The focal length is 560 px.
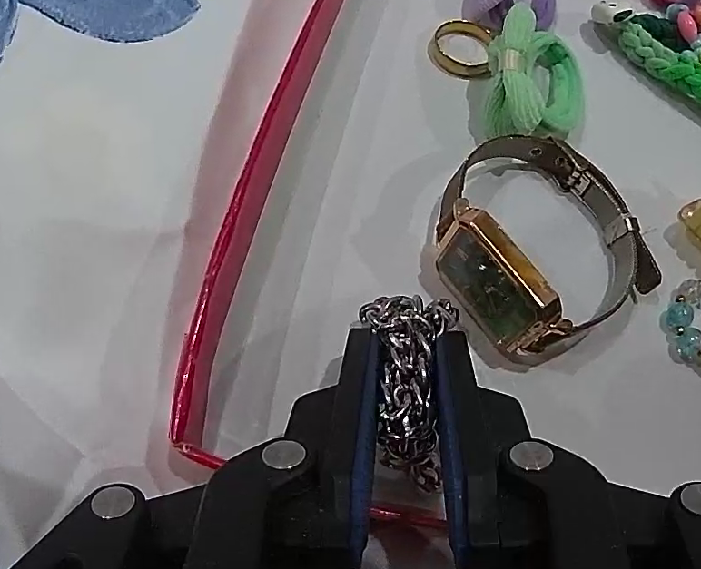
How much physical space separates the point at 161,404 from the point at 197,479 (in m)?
0.020

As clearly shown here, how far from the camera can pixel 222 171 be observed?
0.492 ft

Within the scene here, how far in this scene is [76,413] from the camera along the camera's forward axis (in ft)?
0.395

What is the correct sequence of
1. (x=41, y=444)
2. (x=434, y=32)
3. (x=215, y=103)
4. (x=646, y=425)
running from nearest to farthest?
(x=41, y=444), (x=646, y=425), (x=215, y=103), (x=434, y=32)

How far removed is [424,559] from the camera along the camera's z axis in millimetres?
118

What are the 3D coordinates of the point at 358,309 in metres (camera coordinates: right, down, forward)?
(0.002, 0.006, 0.139)

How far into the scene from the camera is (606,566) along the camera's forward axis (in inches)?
2.30

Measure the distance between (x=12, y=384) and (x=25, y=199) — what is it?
50 mm

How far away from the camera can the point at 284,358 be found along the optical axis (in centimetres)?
13.2

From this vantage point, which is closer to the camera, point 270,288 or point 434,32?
point 270,288

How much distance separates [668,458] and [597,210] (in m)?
0.076

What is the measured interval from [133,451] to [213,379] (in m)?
0.026

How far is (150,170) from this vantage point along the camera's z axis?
0.477 ft

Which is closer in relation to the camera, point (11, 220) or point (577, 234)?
point (11, 220)

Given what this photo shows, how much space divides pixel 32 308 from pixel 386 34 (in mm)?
138

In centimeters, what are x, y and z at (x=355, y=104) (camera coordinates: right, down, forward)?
(0.1, -5.3, 16.2)

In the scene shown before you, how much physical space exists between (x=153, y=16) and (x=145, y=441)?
131 mm

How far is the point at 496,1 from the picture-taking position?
0.572ft

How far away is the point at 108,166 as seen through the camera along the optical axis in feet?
0.469

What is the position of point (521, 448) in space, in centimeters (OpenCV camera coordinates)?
(2.6, 2.6, 8.2)

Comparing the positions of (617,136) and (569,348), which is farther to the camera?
(617,136)

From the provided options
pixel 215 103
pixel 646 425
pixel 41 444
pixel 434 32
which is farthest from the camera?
pixel 434 32

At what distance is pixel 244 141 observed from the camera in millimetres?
155
